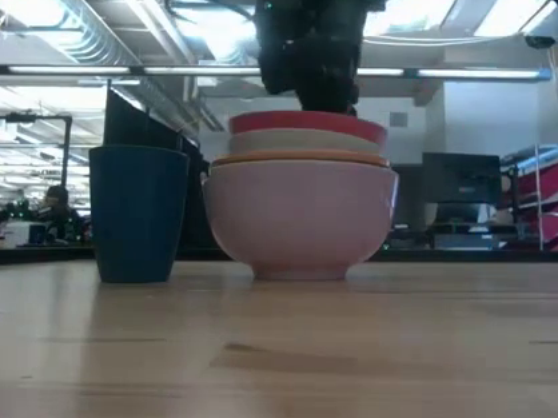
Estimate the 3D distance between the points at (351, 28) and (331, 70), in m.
0.057
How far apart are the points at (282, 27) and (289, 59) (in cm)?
12.8
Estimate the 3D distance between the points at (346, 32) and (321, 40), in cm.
8.7
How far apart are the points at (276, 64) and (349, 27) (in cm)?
9.0
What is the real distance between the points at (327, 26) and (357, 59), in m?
0.049
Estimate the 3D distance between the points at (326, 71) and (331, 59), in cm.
4.2
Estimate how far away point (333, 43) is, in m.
0.406
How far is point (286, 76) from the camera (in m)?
0.498
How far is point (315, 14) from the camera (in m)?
0.531
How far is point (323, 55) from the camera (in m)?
0.404
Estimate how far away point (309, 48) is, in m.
0.408
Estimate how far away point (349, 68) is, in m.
0.410
